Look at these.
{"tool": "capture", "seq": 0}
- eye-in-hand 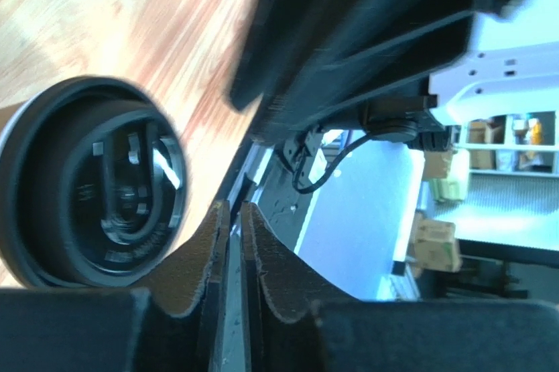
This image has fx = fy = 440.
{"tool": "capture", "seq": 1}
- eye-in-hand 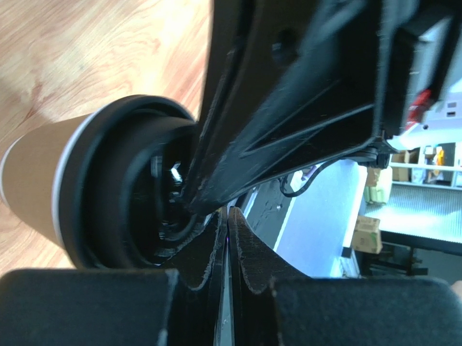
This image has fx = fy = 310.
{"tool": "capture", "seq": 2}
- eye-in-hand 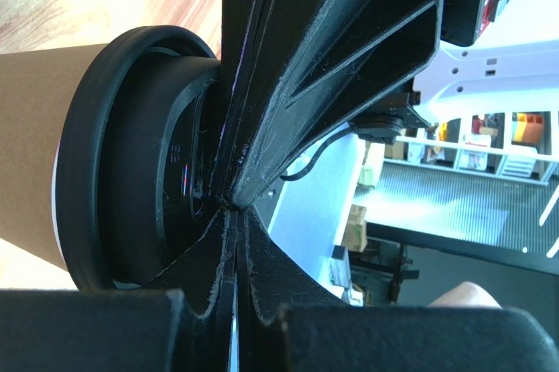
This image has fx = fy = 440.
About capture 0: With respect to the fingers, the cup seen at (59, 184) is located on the left.
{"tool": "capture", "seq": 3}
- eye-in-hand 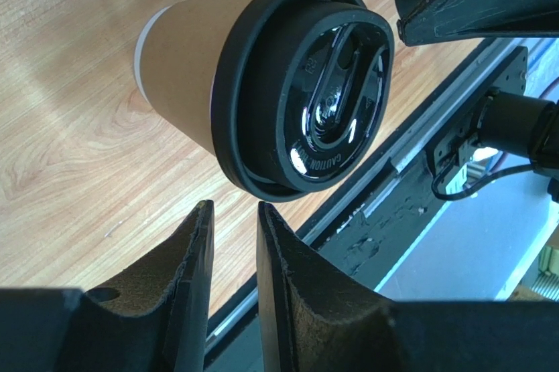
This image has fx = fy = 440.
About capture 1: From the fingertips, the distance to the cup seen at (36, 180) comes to 8.3 cm.
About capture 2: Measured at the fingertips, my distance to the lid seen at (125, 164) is 5.4 cm.
